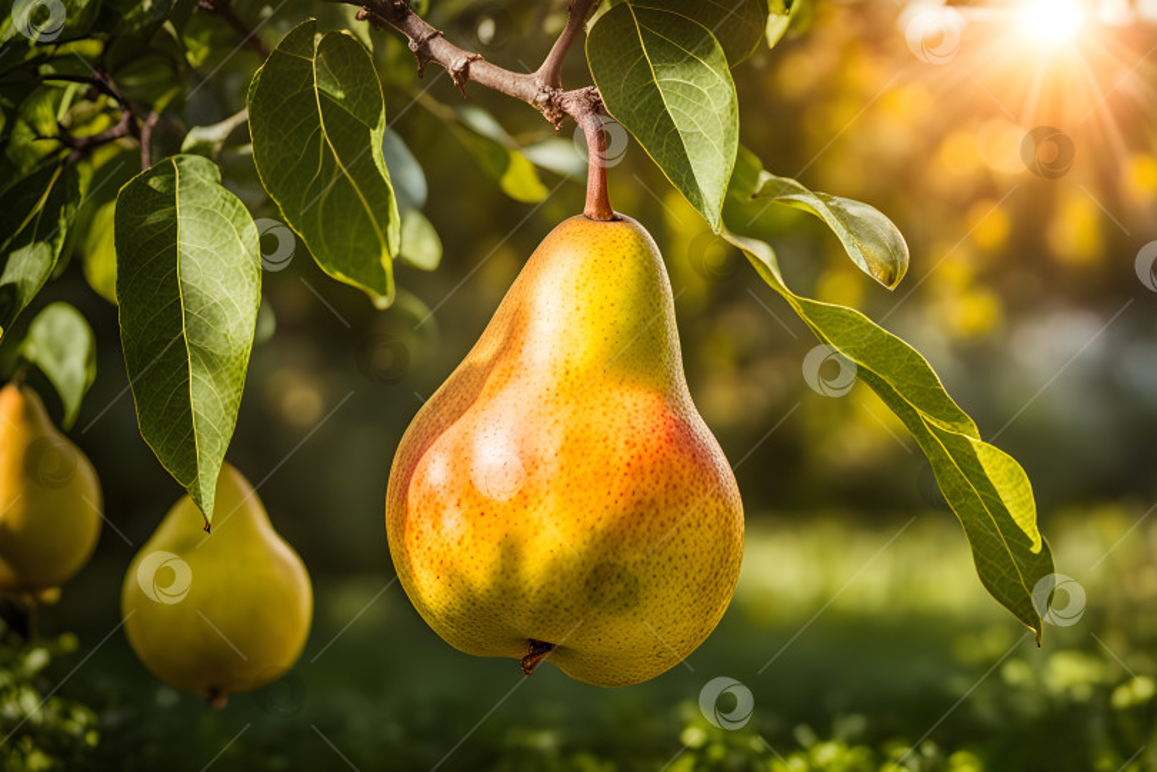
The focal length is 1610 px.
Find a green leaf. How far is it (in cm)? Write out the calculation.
Position in the image: (943, 443)
Edges: (729, 232), (1040, 635)
Size in the image = √((1040 - 729)² + (635 - 232)²) = 509 px
Physical size ≈ 12.0 cm
Depth = focal length × physical size / size in the image = 1610 × 12.0 / 509 = 38.0 cm
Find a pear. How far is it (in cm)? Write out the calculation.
Position in the image: (570, 473)
Edges: (562, 666), (583, 216)
Size in the image = √((583 - 562)² + (666 - 216)²) = 450 px
Physical size ≈ 10.6 cm
Depth = focal length × physical size / size in the image = 1610 × 10.6 / 450 = 37.9 cm
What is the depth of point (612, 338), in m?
0.402
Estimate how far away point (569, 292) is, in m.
0.405
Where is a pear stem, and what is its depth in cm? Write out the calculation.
Position in the image: (596, 167)
Edges: (592, 95), (602, 220)
Size in the image = √((602 - 592)² + (220 - 95)²) = 125 px
Physical size ≈ 3.1 cm
Depth = focal length × physical size / size in the image = 1610 × 3.1 / 125 = 39.9 cm
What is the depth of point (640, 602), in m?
0.370
